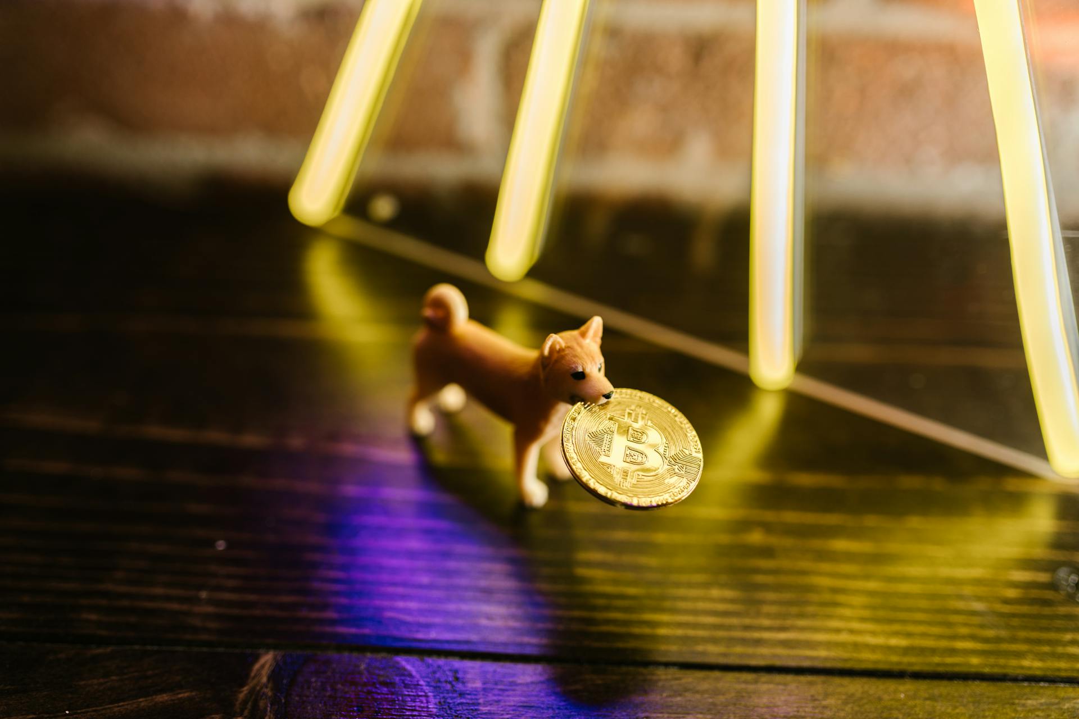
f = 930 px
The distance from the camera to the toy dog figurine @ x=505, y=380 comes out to 26.4 cm.
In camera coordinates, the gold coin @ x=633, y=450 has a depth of 23.7 cm.
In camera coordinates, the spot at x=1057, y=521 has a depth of 29.0 cm.
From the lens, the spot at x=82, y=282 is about 36.3 cm away.
